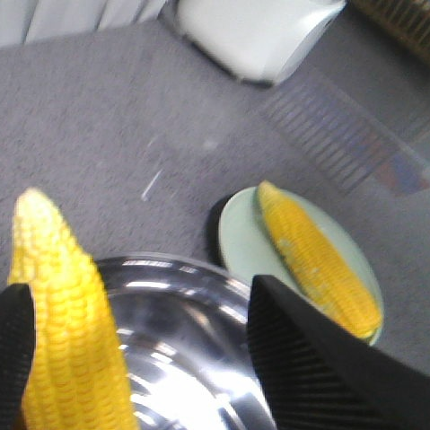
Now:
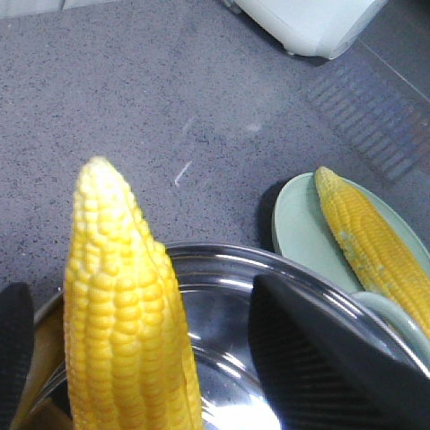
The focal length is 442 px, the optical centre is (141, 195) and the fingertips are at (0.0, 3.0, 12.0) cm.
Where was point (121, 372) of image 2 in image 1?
[54, 357]
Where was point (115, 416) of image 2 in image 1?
[51, 393]
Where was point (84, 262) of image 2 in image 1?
[22, 272]
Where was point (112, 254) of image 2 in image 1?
[43, 264]
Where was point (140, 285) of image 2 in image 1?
[67, 287]
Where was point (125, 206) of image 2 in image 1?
[53, 226]
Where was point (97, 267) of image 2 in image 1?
[32, 275]
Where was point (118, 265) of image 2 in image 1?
[48, 272]
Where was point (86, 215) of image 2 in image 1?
[22, 234]
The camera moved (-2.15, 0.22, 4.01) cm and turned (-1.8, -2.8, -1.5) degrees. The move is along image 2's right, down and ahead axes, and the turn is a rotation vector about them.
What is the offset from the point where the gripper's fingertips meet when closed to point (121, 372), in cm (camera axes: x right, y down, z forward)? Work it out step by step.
In image 1: (54, 357)
Lens distortion: small
Without the rotation = (54, 357) rotated by (1.8, 2.8, 1.5) degrees = (73, 338)
Shift in x = 73 - 121 = -48 px
Pixels from centre = 73 - 141 = -68 px
Depth = (focal length * move right - pixels from centre * move ahead) / shift = (442 * (-2.15) - (-68) * 4.01) / (-48) = (-950.3 - (-272.68)) / (-48) = -677.62 / (-48) = 14.1 cm
Right of the camera = (x - centre x) * depth / focal length = (121 - 141) * 14.1 / 442 = -0.6 cm
Down from the camera = (y - centre y) * depth / focal length = (372 - 195) * 14.1 / 442 = 5.6 cm
From the fingertips = (right, down, depth) - fingertips = (-0.6, 5.6, 14.1) - (0.0, 3.0, 12.0) = (-0.6, 2.6, 2.1) cm
Is that point where the fingertips would close? no
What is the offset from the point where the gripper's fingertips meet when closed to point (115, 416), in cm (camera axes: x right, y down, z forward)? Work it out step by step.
In image 1: (51, 393)
Lens distortion: small
Without the rotation = (51, 393) rotated by (1.8, 2.8, 1.5) degrees = (69, 373)
Shift in x = 69 - 115 = -46 px
Pixels from centre = 69 - 141 = -72 px
Depth = (focal length * move right - pixels from centre * move ahead) / shift = (442 * (-2.15) - (-72) * 4.01) / (-46) = (-950.3 - (-288.72)) / (-46) = -661.58 / (-46) = 14.4 cm
Right of the camera = (x - centre x) * depth / focal length = (115 - 141) * 14.4 / 442 = -0.8 cm
Down from the camera = (y - centre y) * depth / focal length = (416 - 195) * 14.4 / 442 = 7.2 cm
From the fingertips = (right, down, depth) - fingertips = (-0.8, 7.2, 14.4) - (0.0, 3.0, 12.0) = (-0.8, 4.2, 2.4) cm
Is that point where the fingertips would close? no
